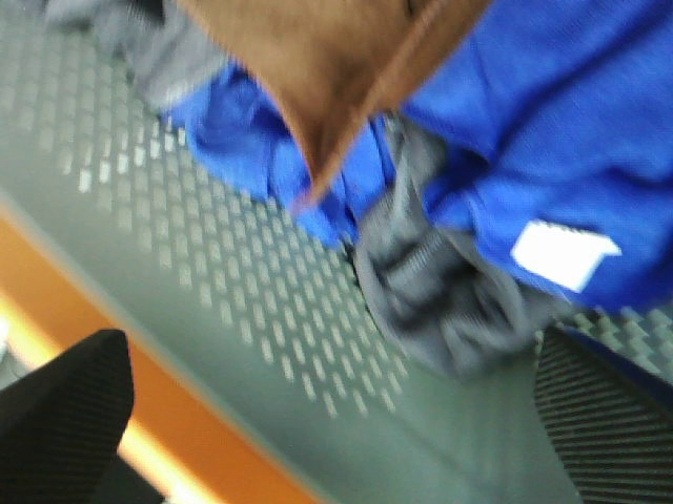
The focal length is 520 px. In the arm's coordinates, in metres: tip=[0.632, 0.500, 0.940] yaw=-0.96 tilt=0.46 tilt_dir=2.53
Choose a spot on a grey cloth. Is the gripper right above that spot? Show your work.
Grey cloth: pixel (441, 294)
Where the gripper would land: (461, 165)
Offset right in the image ≈ 0.003 m
Offset up in the image ≈ -0.057 m
Image right, in the arm's axes = (cos(yaw), sin(yaw)) = (cos(-0.96), sin(-0.96)) = (0.574, -0.819)
Image up, in the arm's axes = (-sin(yaw), cos(yaw)) = (0.819, 0.574)
Move = offset right × image right + offset up × image up = 0.003 × (0.574, -0.819) + (-0.057) × (0.819, 0.574) = (-0.045, -0.035) m
Target = tip + move = (0.632, 0.500) + (-0.045, -0.035) = (0.587, 0.465) m
Distance to move = √((-0.045)² + (-0.035)²) = 0.057 m
Lined up (within 0.02 m)? 0.057 ≥ 0.02, so no
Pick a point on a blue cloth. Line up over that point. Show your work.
Blue cloth: pixel (546, 126)
Where the gripper would land: (461, 165)
Offset right in the image ≈ 0.031 m
Offset up in the image ≈ 0.026 m
Image right, in the arm's axes = (cos(yaw), sin(yaw)) = (cos(-0.96), sin(-0.96)) = (0.574, -0.819)
Image up, in the arm's axes = (-sin(yaw), cos(yaw)) = (0.819, 0.574)
Move = offset right × image right + offset up × image up = 0.031 × (0.574, -0.819) + 0.026 × (0.819, 0.574) = (0.039, -0.010) m
Target = tip + move = (0.632, 0.500) + (0.039, -0.010) = (0.671, 0.490) m
Distance to move = √(0.039² + (-0.010)²) = 0.040 m
Lined up to begin with (within 0.02 m)? 0.040 ≥ 0.02, so no
